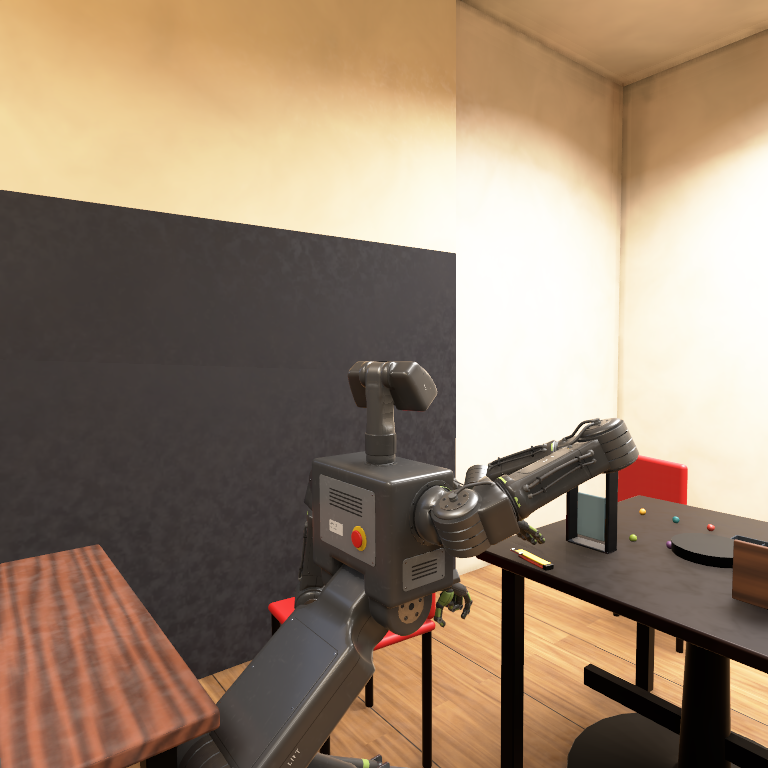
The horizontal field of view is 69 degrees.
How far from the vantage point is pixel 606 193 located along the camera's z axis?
4009 millimetres

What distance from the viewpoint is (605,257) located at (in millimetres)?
4038

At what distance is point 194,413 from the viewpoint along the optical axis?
2.184 meters

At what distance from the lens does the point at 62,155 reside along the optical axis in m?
1.874

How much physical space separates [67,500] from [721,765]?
85.87 inches

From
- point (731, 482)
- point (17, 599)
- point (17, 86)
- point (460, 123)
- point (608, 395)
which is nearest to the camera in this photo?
point (17, 599)

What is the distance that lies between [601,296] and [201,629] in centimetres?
335.4

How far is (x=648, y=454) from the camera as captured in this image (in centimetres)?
404.7

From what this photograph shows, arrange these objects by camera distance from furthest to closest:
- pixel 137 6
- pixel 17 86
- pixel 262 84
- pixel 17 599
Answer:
pixel 262 84
pixel 137 6
pixel 17 86
pixel 17 599

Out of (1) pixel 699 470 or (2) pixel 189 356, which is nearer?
(2) pixel 189 356

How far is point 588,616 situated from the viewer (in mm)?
2746

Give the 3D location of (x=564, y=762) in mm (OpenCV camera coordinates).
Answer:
(580, 1216, 1778)

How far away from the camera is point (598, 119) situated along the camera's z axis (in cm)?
390.7

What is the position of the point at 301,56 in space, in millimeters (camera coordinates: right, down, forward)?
(-357, -1419, 2398)

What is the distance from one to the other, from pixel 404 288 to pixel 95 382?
4.871 ft

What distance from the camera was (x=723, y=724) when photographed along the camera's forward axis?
1540mm

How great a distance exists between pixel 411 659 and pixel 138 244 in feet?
6.587

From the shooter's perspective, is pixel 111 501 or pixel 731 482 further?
pixel 731 482

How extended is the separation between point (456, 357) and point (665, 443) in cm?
186.7

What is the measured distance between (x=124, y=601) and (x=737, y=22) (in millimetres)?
4278

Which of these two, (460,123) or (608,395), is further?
(608,395)

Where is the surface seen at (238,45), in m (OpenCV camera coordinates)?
(-0.585, -1.362, 2.227)

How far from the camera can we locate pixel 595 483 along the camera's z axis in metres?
4.089
